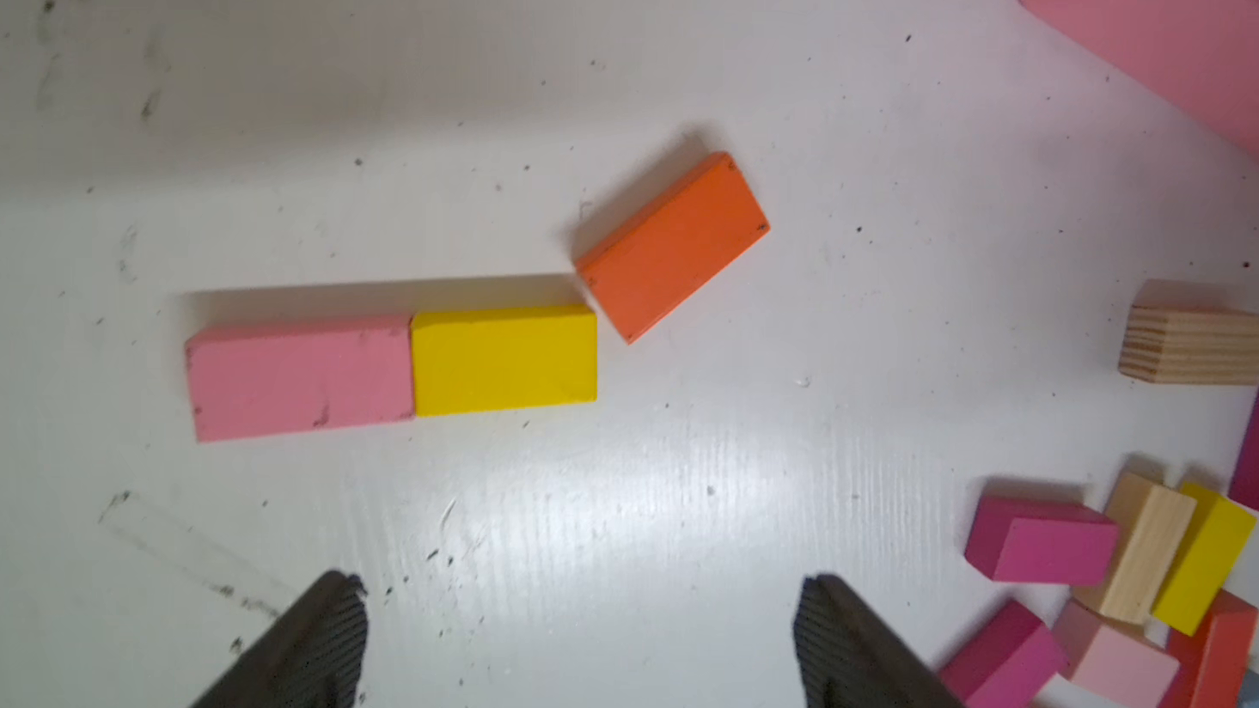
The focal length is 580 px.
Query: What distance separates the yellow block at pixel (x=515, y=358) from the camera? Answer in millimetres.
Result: 178
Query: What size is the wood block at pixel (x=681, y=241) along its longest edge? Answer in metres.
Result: 0.059
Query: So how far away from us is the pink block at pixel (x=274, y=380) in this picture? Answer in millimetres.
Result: 164
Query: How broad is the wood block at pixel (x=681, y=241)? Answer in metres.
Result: 0.030
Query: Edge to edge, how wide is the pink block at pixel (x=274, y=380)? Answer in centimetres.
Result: 3.0
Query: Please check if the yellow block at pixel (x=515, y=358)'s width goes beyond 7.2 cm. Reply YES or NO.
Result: NO
